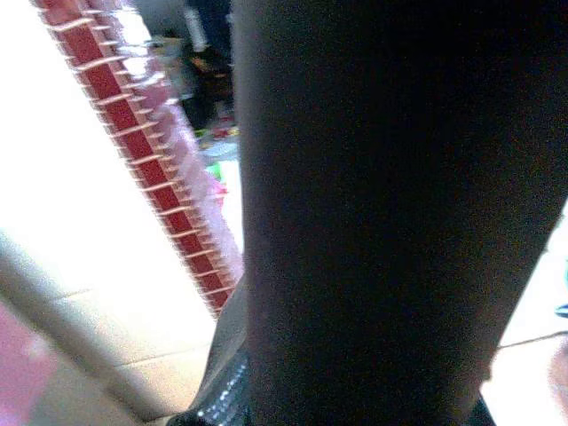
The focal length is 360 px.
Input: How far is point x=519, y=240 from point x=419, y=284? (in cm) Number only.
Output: 2.1
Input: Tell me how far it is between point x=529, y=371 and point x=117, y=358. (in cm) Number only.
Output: 88.4
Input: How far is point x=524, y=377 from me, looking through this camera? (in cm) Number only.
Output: 79.3
